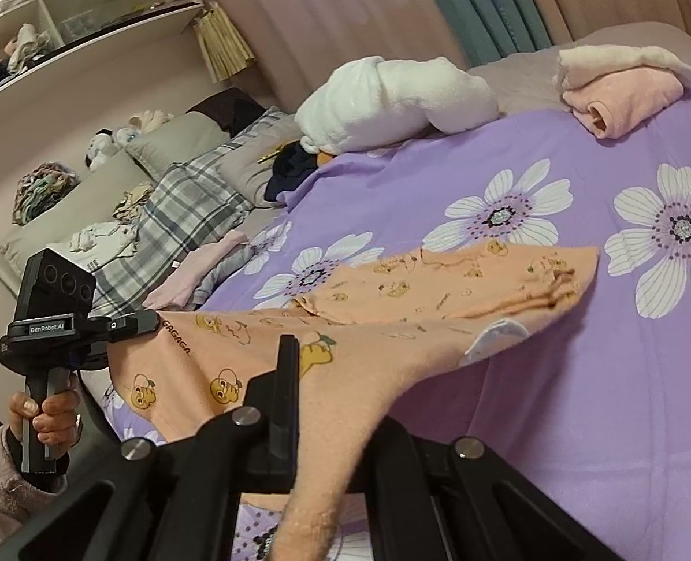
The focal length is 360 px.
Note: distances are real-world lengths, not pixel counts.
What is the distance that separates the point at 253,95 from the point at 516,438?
6.553ft

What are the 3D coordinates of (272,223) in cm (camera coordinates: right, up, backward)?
(-20.5, 16.0, -97.8)

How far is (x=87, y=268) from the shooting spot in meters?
0.87

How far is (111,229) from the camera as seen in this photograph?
3.147 feet

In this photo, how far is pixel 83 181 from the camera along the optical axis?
109.9cm

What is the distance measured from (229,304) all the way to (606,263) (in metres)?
0.65

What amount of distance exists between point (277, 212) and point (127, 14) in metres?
1.37

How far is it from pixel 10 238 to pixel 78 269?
3.838 ft

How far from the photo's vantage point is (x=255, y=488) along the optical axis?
7.6cm

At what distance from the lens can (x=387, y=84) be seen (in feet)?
2.06

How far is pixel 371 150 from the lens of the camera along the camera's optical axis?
0.78 metres

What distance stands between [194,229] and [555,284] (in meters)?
1.01

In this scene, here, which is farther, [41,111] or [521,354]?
[41,111]

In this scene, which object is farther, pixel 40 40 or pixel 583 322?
pixel 40 40

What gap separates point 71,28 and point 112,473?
72.34 inches

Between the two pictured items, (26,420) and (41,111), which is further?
(41,111)

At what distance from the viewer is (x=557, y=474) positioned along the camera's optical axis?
0.661 ft

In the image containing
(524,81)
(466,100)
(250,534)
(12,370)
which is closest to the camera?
(12,370)

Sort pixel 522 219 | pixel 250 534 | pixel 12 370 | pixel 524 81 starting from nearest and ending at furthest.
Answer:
pixel 12 370 → pixel 250 534 → pixel 522 219 → pixel 524 81

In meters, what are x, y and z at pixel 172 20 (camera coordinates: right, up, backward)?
(-0.862, 1.352, -1.311)

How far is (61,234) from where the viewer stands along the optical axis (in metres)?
0.95

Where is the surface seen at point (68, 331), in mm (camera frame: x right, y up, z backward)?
(-206, -43, -206)

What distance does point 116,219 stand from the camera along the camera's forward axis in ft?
3.39
